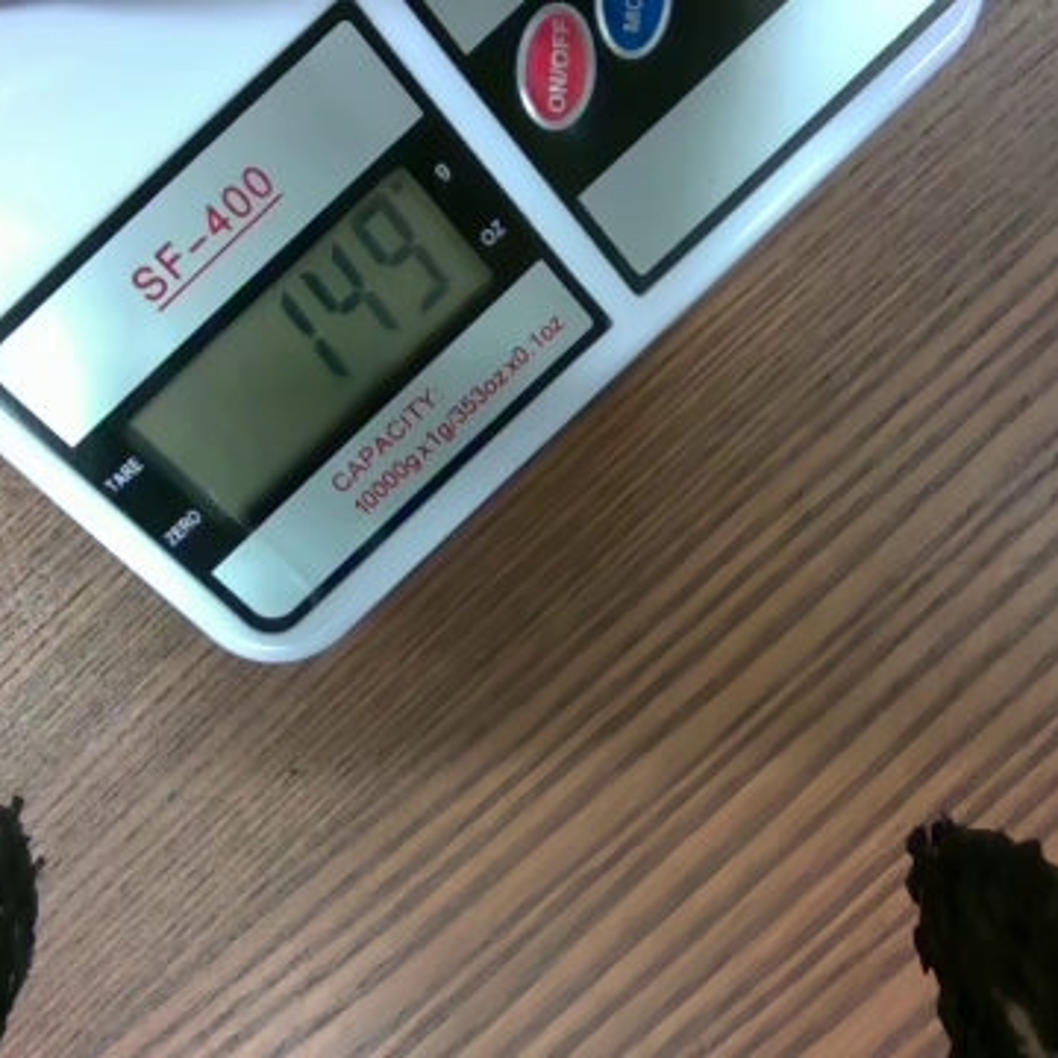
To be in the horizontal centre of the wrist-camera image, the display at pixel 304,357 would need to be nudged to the right.
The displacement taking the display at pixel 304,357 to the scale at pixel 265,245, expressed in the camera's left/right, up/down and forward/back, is 0.2 inches to the left, 0.5 inches up and 0.2 inches back.
